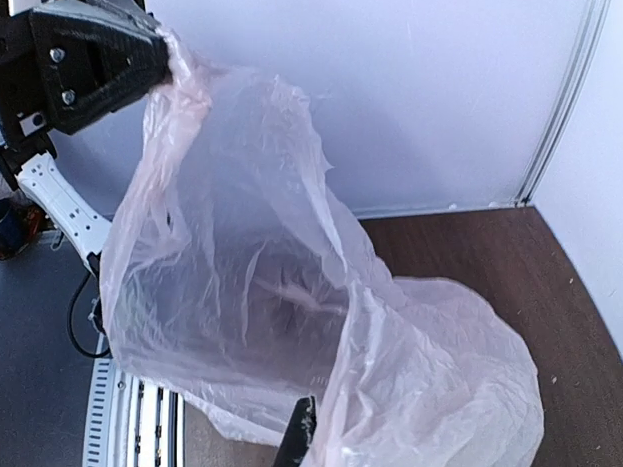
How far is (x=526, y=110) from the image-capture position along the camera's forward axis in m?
0.53

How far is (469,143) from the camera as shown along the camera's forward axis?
582mm

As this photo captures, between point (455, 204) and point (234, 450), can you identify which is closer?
point (234, 450)

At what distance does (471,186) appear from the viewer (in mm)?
665

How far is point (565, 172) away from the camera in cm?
54.9

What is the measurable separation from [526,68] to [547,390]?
20.76 inches

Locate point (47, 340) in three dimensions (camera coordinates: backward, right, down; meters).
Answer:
(-0.416, -0.428, 0.174)

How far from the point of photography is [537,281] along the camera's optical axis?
0.51m

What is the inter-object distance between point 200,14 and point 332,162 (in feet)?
1.09

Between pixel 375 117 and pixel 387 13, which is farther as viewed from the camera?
pixel 375 117

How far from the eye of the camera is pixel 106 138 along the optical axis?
490 millimetres

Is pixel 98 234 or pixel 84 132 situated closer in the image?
pixel 98 234

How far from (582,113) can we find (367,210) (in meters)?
0.49

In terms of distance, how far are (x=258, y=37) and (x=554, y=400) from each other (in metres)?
0.67

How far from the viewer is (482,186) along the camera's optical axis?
66.9 cm

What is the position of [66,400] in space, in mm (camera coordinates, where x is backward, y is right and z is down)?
(-358, -352, 240)

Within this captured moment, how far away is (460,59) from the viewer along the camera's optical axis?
1.489ft
